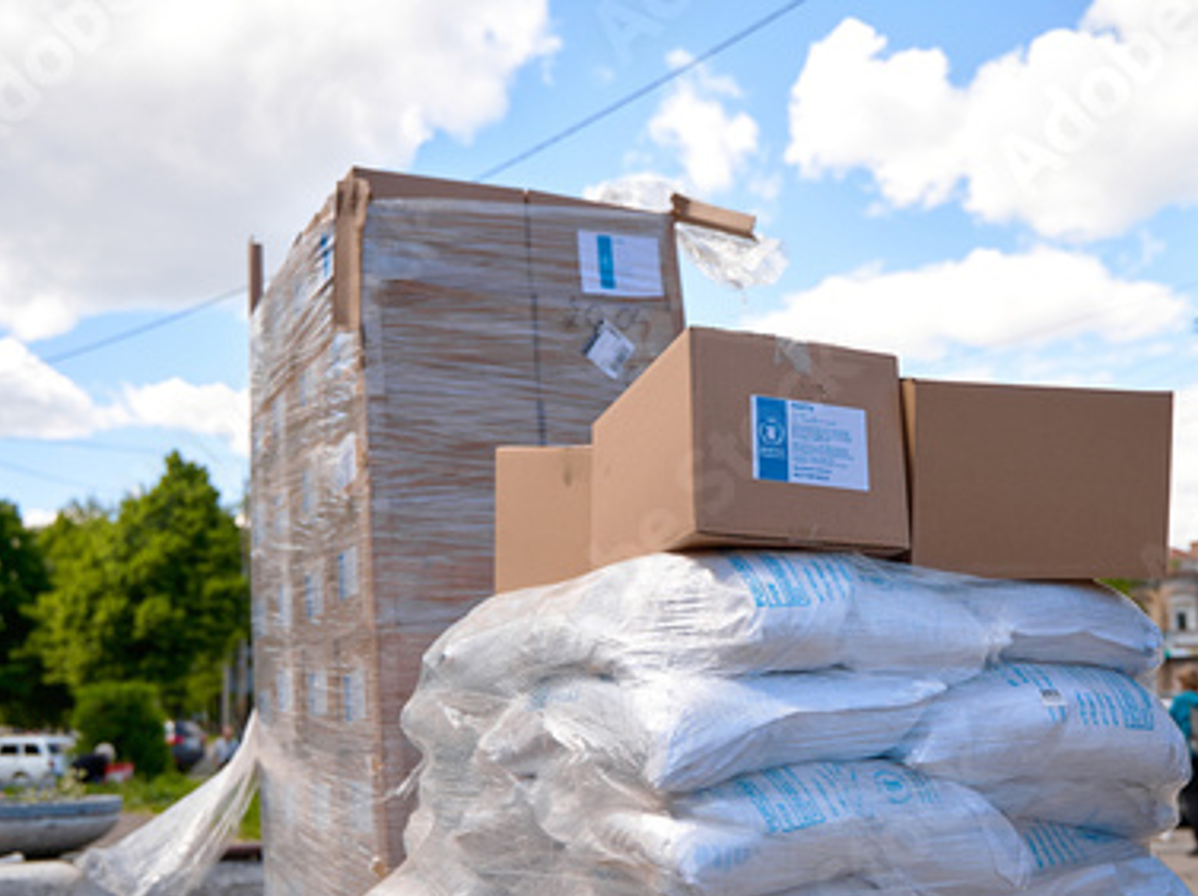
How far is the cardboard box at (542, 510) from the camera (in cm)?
281.2
